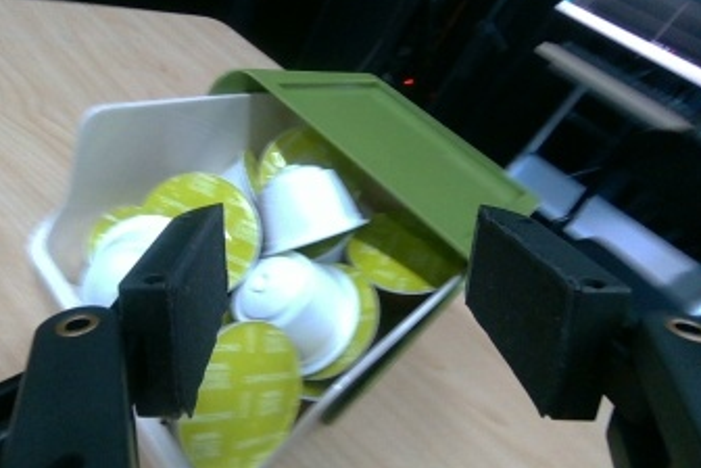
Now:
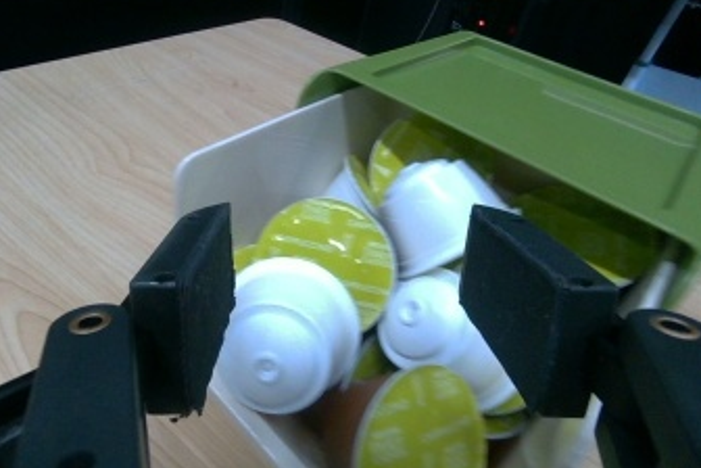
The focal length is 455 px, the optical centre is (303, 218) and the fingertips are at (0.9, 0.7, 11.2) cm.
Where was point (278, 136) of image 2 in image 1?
[187, 117]
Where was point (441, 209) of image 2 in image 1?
[306, 205]
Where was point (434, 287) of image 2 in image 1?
[286, 265]
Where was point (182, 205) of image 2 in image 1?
[81, 160]
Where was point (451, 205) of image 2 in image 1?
[315, 203]
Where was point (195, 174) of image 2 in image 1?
[99, 131]
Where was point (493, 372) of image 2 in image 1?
[318, 342]
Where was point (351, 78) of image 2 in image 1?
[260, 82]
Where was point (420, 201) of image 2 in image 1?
[291, 194]
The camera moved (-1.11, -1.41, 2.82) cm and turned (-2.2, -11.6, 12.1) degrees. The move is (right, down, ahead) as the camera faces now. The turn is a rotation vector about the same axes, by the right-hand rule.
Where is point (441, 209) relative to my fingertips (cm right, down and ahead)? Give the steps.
Match in image 1: (306, 205)
Lens distortion: small
Without the rotation = (306, 205) rotated by (2.2, 11.6, -12.1) degrees = (394, 177)
Shift in x = 394 - 441 = -47 px
Pixels from centre = 394 - 303 = 91 px
Depth = (focal length * move right - pixels from centre * move ahead) / shift = (455 * (-1.11) - 91 * 2.82) / (-47) = (-505.05 - 256.62) / (-47) = -761.67 / (-47) = 16.2 cm
Right of the camera = (x - centre x) * depth / focal length = (441 - 303) * 16.2 / 455 = 4.9 cm
Down from the camera = (y - centre y) * depth / focal length = (209 - 218) * 16.2 / 455 = -0.3 cm
From the fingertips = (right, down, depth) - fingertips = (4.9, -0.3, 16.2) - (0.9, 0.7, 11.2) = (4.0, -1.0, 5.0) cm
Between the fingers? no
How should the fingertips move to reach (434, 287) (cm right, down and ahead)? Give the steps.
Match in image 1: (286, 265)
Lens distortion: small
Without the rotation = (286, 265) rotated by (2.2, 11.6, -12.1) degrees = (387, 241)
Shift in x = 387 - 434 = -47 px
Pixels from centre = 387 - 303 = 84 px
Depth = (focal length * move right - pixels from centre * move ahead) / shift = (455 * (-1.11) - 84 * 2.82) / (-47) = (-505.05 - 236.88) / (-47) = -741.93 / (-47) = 15.8 cm
Right of the camera = (x - centre x) * depth / focal length = (434 - 303) * 15.8 / 455 = 4.5 cm
Down from the camera = (y - centre y) * depth / focal length = (287 - 218) * 15.8 / 455 = 2.4 cm
From the fingertips = (right, down, depth) - fingertips = (4.5, 2.4, 15.8) - (0.9, 0.7, 11.2) = (3.6, 1.7, 4.6) cm
Between the fingers? no
